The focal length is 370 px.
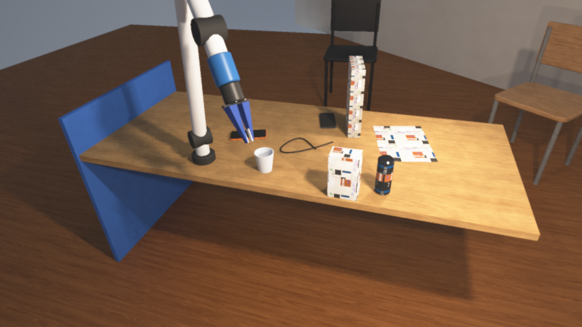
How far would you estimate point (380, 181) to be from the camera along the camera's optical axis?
1226 millimetres

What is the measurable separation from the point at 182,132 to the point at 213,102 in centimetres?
33.3

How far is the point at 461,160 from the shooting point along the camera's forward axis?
1423mm

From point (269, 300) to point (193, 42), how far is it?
1122mm

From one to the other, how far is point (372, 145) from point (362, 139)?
2.44 inches

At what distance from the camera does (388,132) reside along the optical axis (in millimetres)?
1626

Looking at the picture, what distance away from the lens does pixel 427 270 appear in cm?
176.6

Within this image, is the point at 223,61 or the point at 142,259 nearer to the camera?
the point at 223,61

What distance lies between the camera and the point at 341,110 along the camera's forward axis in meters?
1.832

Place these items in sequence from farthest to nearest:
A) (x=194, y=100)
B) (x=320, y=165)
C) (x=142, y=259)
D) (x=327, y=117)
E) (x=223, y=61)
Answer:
1. (x=142, y=259)
2. (x=327, y=117)
3. (x=320, y=165)
4. (x=194, y=100)
5. (x=223, y=61)

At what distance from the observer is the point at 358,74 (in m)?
1.445

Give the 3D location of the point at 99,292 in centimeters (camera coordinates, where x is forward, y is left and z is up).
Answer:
(171.4, 88.2, -59.7)

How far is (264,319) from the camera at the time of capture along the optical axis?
157.3 cm

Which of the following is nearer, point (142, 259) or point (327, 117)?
point (327, 117)

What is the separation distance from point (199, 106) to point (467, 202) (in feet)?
3.151

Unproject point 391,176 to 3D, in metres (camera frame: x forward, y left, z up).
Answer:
(1.219, -0.329, -0.044)

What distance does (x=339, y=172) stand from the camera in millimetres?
1193
